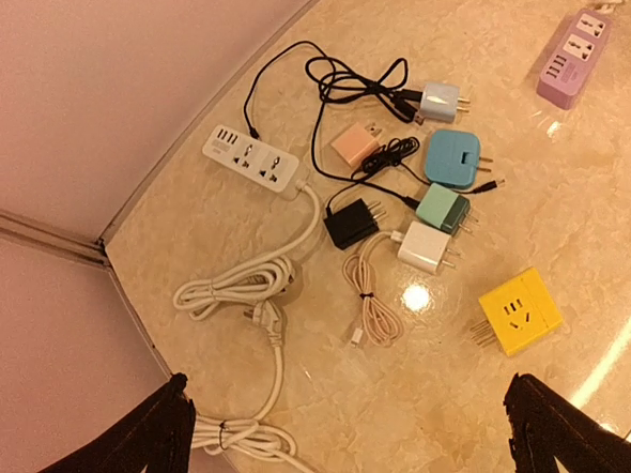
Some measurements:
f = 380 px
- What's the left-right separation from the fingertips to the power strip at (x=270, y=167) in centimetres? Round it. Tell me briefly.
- I'd say 9 cm to the left.
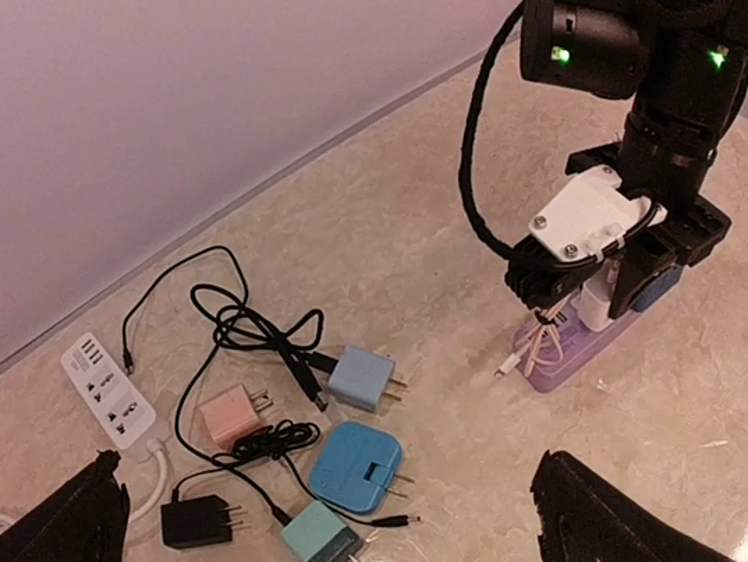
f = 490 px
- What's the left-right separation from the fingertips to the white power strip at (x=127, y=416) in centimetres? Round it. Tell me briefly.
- I'd say 17 cm to the left.
